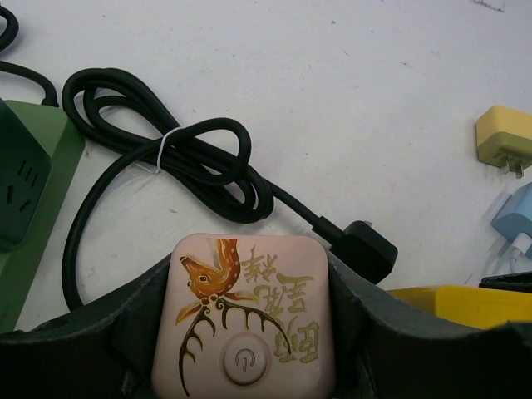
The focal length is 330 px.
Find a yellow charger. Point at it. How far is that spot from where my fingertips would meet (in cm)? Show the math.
Where the fingertips would meet: pixel (253, 255), depth: about 14.8 cm
Yellow charger: pixel (503, 128), depth: about 25.9 cm
Ahead = object depth - fingertip depth = 25.9 - 14.8 = 11.1 cm
Right of the fingertips: about 19.5 cm
Down from the fingertips: about -8.4 cm
Straight-line distance = sqrt(ahead^2 + right^2 + down^2) = sqrt(11.1^2 + 19.5^2 + (-8.4)^2) = 24.0 cm
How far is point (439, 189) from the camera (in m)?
0.26
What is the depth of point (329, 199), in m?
0.24
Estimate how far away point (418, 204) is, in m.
0.25
